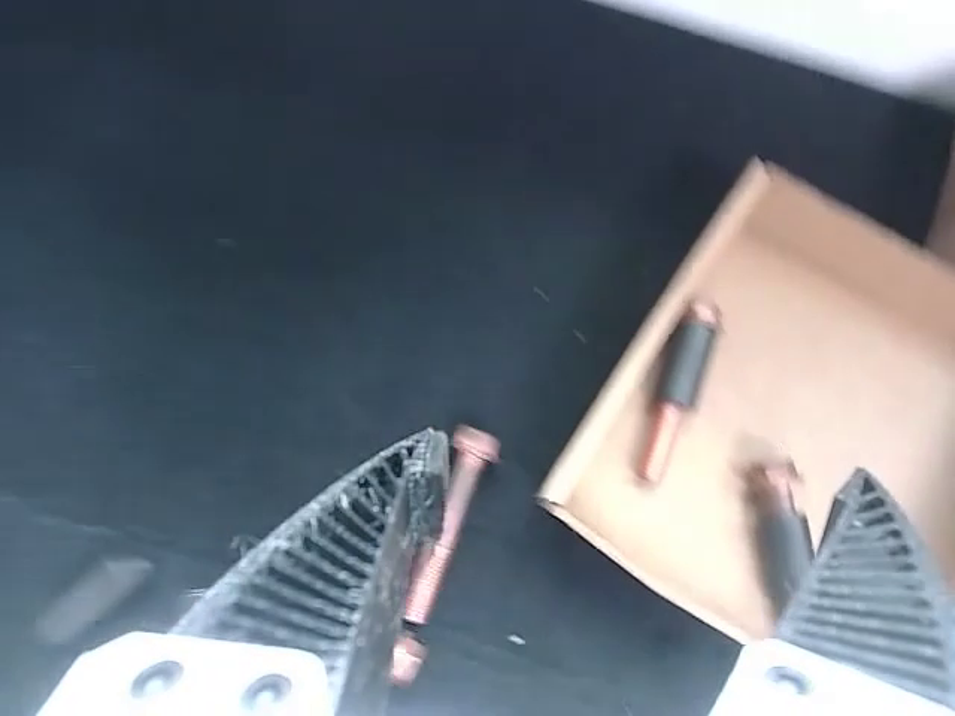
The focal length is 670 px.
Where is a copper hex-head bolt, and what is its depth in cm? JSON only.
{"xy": [479, 448], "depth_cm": 26.4}
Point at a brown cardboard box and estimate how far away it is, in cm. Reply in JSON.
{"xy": [830, 373], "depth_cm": 28.0}
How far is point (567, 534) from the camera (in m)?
0.27
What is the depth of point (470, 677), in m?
0.26
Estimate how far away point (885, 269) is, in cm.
26.7
